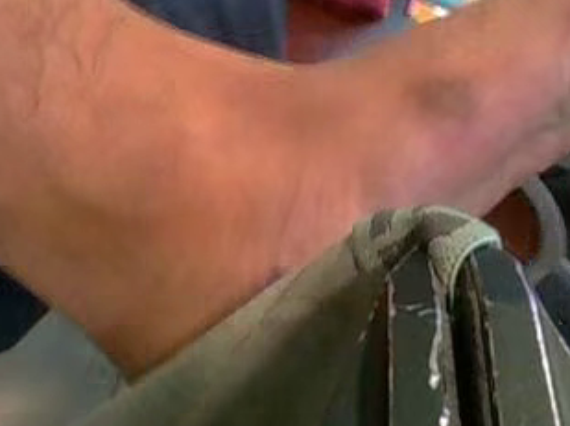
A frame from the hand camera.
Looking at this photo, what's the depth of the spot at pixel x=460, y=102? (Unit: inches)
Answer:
Close to 7.6 inches.
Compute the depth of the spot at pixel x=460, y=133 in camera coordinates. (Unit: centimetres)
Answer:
Somewhere near 19.6 centimetres.
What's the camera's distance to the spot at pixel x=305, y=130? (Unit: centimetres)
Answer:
18.8 centimetres or so.
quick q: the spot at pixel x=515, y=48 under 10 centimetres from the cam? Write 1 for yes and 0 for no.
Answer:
0
